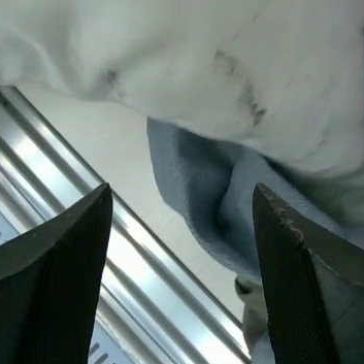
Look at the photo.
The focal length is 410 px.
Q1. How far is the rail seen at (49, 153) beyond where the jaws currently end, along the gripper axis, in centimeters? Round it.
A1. 14 cm

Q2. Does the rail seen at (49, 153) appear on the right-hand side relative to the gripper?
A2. nope

